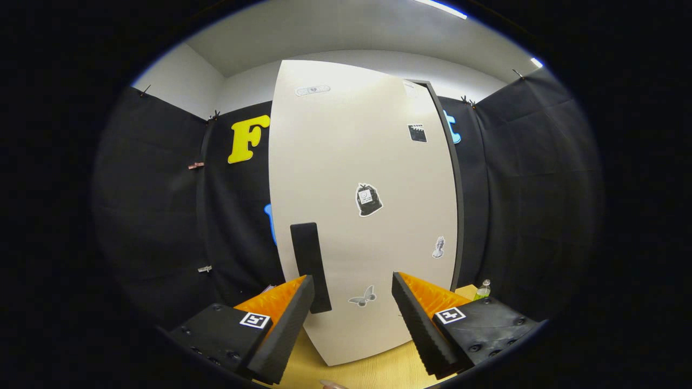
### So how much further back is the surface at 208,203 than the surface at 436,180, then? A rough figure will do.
44 cm

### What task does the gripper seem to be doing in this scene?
It seems to be opening or closing a pale door with a dark handle.

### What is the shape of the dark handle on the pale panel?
It is a long, narrow upright rectangle.

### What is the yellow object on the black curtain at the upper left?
A letter F

